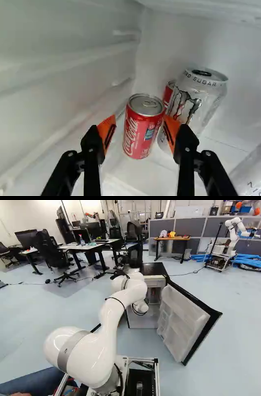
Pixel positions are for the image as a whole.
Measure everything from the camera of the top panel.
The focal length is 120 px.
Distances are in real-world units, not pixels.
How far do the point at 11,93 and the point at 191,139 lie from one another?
0.534 feet

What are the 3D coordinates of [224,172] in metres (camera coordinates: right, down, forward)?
(0.080, 0.063, 0.092)

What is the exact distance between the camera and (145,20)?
0.221m

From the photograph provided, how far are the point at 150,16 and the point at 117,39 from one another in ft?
0.301

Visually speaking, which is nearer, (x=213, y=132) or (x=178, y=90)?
(x=178, y=90)

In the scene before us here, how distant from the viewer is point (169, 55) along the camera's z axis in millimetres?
226

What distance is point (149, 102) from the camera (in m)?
0.171

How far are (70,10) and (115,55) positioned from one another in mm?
86

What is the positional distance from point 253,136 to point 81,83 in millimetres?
330

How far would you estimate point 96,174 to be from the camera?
10.0cm

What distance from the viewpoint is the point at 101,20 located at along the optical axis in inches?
5.53

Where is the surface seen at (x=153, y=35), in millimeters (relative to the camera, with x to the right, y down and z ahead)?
(46, -121, 225)

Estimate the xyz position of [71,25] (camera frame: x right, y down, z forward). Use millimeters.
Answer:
(-55, -68, 112)

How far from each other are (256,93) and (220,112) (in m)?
0.066

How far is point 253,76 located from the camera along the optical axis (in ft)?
0.593

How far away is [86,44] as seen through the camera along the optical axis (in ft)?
0.437

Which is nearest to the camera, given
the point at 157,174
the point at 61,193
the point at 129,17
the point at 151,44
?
the point at 61,193

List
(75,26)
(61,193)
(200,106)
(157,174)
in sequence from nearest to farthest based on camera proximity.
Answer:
(61,193) → (75,26) → (200,106) → (157,174)

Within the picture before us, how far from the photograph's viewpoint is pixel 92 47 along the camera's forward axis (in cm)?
14.1

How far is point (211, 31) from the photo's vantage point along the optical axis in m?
0.183

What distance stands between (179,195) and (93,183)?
6.5 centimetres

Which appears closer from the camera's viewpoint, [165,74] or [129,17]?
[129,17]

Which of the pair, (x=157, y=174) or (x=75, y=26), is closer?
(x=75, y=26)
